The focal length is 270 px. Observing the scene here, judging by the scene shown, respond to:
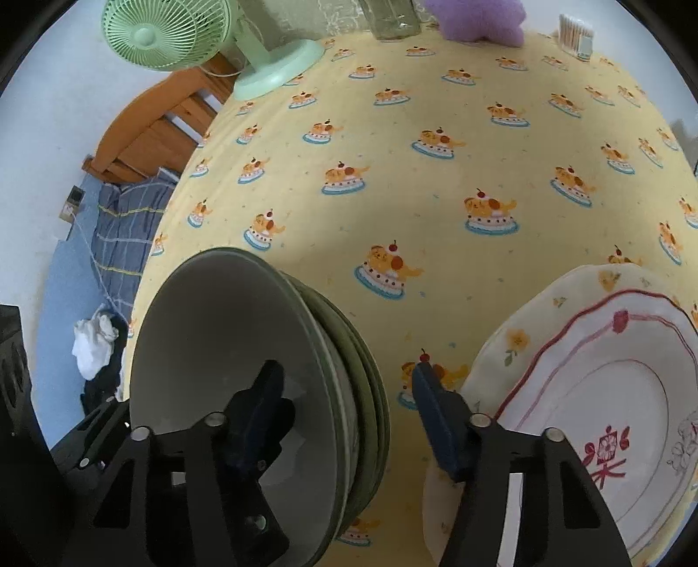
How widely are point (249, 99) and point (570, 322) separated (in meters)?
0.46

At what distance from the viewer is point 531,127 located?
0.15 metres

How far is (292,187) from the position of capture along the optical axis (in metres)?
0.22

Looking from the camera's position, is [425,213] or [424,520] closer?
[424,520]

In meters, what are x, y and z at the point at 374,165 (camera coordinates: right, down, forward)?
(0.022, -0.107, 0.196)

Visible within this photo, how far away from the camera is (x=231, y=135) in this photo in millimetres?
291

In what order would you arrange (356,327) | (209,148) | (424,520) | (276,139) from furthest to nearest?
(209,148) → (276,139) → (356,327) → (424,520)

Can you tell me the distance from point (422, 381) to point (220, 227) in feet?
0.78

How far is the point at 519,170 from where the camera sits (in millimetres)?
154

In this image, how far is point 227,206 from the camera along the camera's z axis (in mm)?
248

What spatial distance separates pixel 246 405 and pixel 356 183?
6.95 inches

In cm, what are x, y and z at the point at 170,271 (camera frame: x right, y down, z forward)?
(-20.4, -3.2, 26.0)

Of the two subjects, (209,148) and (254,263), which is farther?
(209,148)

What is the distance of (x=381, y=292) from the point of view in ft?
0.56

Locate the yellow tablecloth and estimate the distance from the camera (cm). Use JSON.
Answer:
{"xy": [393, 175], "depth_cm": 18.8}

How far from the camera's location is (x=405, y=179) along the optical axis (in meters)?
0.18

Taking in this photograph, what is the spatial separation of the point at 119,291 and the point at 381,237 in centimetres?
96.5

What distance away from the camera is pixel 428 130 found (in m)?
0.19
